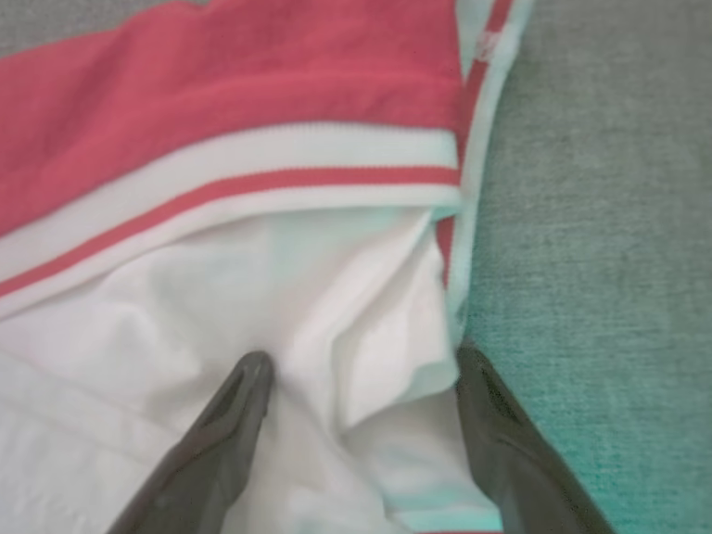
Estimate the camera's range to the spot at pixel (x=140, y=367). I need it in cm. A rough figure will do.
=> From where the picture was taken, the spot at pixel (x=140, y=367) is about 10 centimeters away.
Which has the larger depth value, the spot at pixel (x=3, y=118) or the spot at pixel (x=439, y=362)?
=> Between the spot at pixel (x=3, y=118) and the spot at pixel (x=439, y=362), the object deeper in the scene is the spot at pixel (x=3, y=118).
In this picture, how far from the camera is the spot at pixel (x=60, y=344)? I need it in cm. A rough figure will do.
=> From the lens, the spot at pixel (x=60, y=344) is about 10 centimeters away.
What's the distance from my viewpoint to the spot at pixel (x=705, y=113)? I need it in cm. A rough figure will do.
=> Seen from the camera, the spot at pixel (x=705, y=113) lies at a depth of 10 centimeters.
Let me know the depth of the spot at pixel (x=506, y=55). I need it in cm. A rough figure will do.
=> The z-distance from the camera to the spot at pixel (x=506, y=55) is 10 centimeters.
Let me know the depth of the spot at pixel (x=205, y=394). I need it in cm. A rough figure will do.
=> In this image, the depth of the spot at pixel (x=205, y=394) is roughly 10 centimeters.
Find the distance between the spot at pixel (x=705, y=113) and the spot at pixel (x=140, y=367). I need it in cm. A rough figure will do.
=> The real-world distance between the spot at pixel (x=705, y=113) and the spot at pixel (x=140, y=367) is approximately 13 centimeters.
